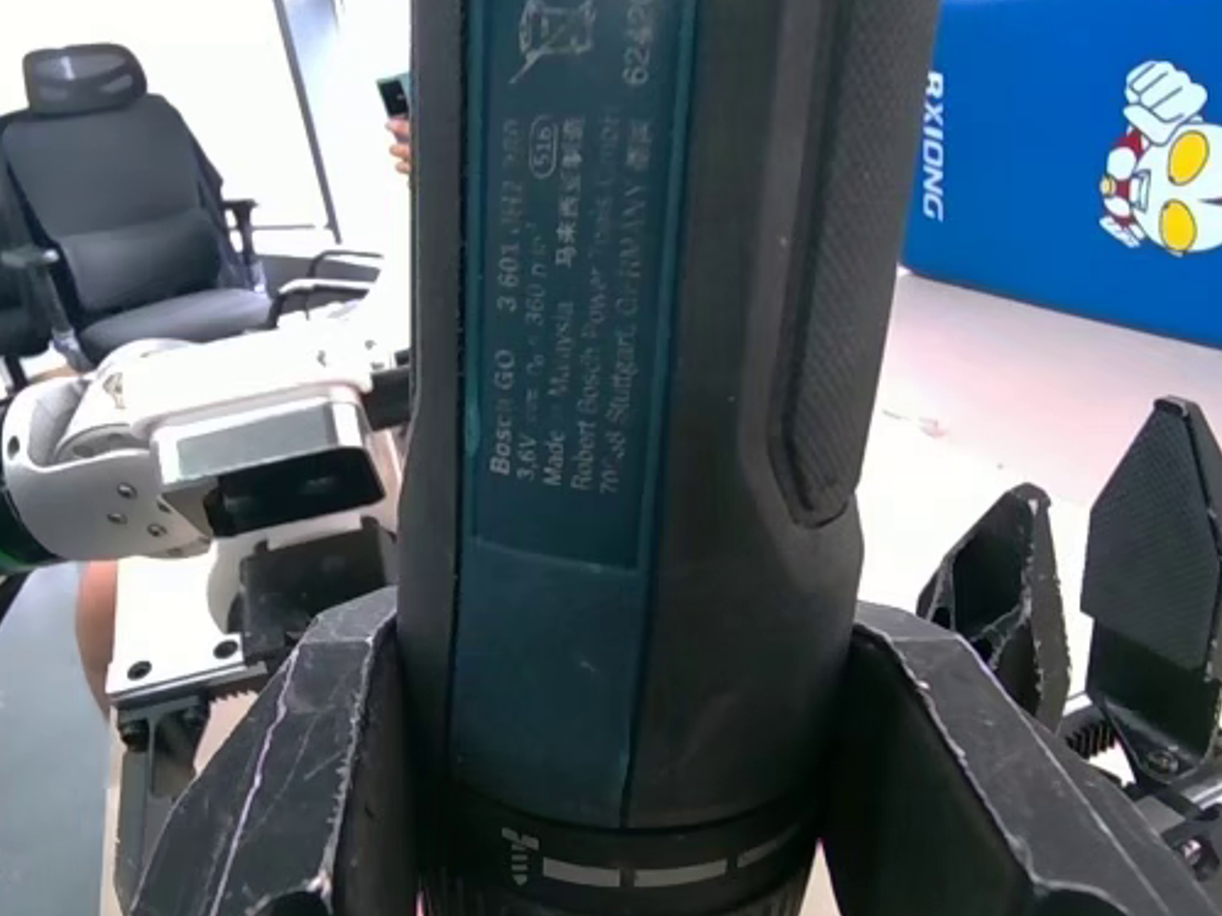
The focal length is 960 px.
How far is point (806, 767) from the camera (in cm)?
7.6
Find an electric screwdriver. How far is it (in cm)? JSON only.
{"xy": [664, 123], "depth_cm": 5.6}
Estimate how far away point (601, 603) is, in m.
0.065
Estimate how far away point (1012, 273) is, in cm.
57.9
